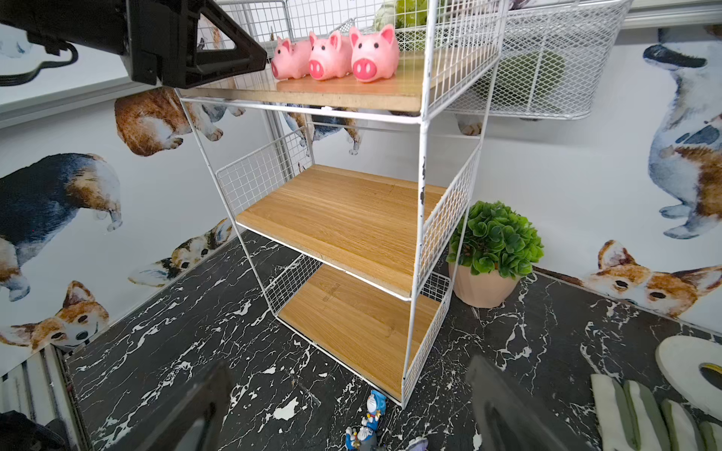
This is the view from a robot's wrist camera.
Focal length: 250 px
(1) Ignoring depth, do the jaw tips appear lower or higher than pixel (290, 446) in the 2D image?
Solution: higher
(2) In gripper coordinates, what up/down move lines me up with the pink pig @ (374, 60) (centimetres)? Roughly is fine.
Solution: up 11
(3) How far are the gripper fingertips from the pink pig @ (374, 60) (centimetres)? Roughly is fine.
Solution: 18
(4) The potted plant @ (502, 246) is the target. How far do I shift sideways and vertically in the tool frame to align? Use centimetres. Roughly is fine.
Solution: right 23 and down 11
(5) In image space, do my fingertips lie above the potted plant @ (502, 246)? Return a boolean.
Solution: false
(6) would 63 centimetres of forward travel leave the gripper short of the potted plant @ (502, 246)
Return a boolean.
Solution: false
